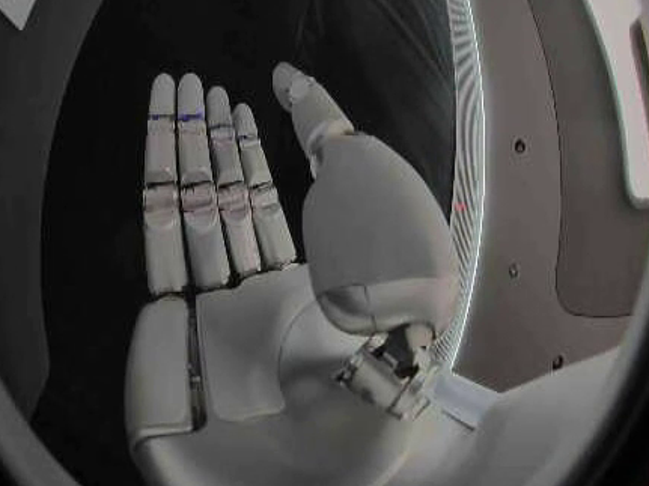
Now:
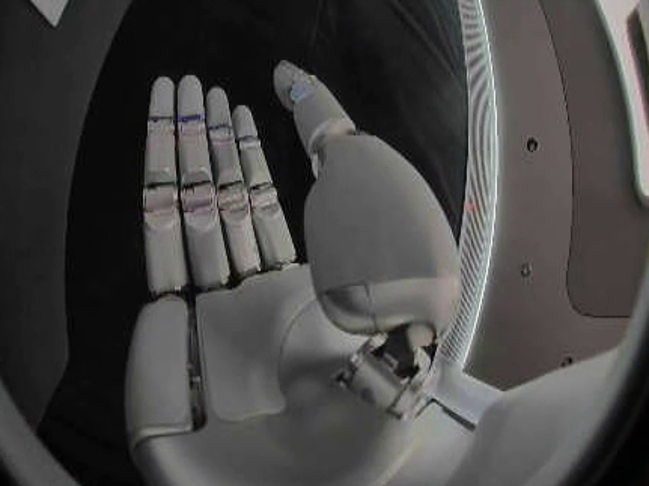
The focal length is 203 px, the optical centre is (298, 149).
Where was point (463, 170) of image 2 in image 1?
[450, 171]
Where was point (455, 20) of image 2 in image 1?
[443, 21]
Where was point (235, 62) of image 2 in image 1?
[218, 62]
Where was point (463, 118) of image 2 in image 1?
[450, 118]
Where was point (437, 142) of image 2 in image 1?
[425, 143]
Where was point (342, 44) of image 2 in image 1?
[329, 44]
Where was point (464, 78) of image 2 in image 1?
[452, 80]
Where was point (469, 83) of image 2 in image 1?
[456, 84]
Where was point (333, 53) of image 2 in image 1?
[320, 53]
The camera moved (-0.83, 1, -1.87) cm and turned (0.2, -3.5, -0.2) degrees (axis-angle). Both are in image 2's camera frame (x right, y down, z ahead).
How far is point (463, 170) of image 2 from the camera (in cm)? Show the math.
In image 1: (450, 171)
Lens distortion: too large to triangulate
Depth by eye ≈ 96.4 cm
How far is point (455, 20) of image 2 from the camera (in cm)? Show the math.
In image 1: (443, 21)
Lens distortion: too large to triangulate
Depth by eye ≈ 119.4 cm
